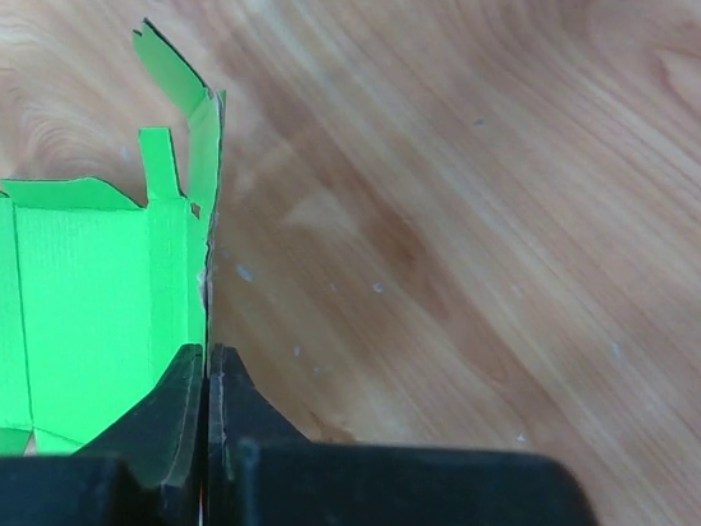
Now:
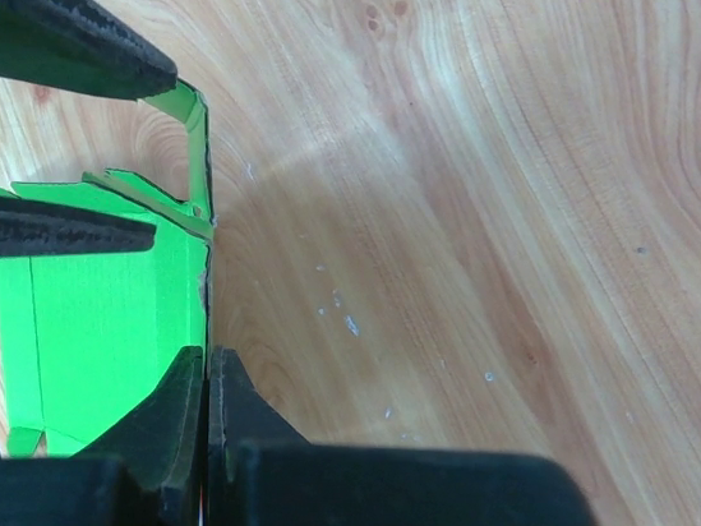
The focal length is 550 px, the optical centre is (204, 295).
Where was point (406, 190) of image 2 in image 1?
[259, 130]
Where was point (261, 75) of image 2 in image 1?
[114, 64]
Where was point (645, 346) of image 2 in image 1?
[511, 215]
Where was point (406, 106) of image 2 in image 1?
[240, 52]
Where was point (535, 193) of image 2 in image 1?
[371, 96]
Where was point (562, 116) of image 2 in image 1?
[375, 17]
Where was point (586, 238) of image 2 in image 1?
[428, 125]
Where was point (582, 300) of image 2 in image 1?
[441, 186]
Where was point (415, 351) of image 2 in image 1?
[305, 282]
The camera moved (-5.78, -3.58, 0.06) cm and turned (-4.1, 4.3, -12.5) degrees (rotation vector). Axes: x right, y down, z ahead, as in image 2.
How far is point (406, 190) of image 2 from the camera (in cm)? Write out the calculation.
Same point in image 1: (259, 130)
Lens distortion: small
Without the rotation = (259, 130) rotated by (4.1, -4.3, 12.5) degrees = (258, 99)
Shift in x = 258 − 406 = -148 px
Pixels from centre = 258 − 204 = 54 px
Depth = (focal length × move right − pixels from centre × move ahead) ÷ shift = (550 × (-5.78) − 54 × 0.06) ÷ (-148) = (-3179 − 3.24) ÷ (-148) = -3182.24 ÷ (-148) = 21.5 cm
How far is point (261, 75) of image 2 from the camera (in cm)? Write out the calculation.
Same point in image 1: (114, 64)
Lens distortion: small
Without the rotation = (114, 64) rotated by (4.1, -4.3, 12.5) degrees = (127, -6)
Shift in x = 127 − 261 = -134 px
Pixels from centre = 127 − 204 = -77 px
Depth = (focal length × move right − pixels from centre × move ahead) ÷ shift = (550 × (-5.78) − (-77) × 0.06) ÷ (-134) = (-3179 − (-4.62)) ÷ (-134) = -3174.38 ÷ (-134) = 23.7 cm
